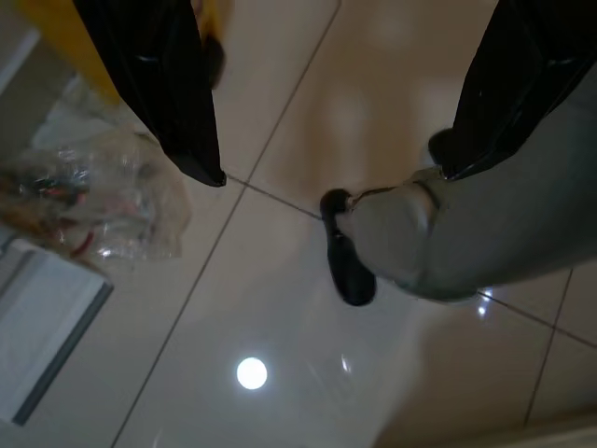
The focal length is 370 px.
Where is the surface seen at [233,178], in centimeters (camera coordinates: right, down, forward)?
(-10.9, -8.7, 62.4)

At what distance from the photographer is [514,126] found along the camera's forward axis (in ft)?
0.264

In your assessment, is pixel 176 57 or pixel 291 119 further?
pixel 291 119

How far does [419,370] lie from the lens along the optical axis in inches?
23.56

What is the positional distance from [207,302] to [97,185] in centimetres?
23.9

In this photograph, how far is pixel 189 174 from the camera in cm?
10.0

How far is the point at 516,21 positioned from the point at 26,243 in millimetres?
593

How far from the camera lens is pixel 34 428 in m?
0.539

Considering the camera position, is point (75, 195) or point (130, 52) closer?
point (130, 52)

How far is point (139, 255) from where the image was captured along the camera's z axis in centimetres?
57.4

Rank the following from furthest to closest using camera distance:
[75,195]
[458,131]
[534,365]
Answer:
[534,365] > [75,195] > [458,131]

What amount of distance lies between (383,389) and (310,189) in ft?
1.137

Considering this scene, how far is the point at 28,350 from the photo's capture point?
1.782ft

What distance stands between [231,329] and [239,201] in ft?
0.687

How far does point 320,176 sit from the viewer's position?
0.634 m

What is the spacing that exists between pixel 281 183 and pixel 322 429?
1.314 feet

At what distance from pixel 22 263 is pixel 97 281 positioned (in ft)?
0.364

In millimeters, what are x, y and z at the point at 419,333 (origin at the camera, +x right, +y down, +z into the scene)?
(199, 170, 609)

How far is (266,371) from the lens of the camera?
582 millimetres

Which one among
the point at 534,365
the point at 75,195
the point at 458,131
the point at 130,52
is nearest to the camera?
the point at 130,52

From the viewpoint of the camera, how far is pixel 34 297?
1.803 feet

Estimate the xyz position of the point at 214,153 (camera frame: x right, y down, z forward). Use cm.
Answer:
(-2.4, -2.2, 10.3)

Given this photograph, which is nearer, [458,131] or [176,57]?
[176,57]
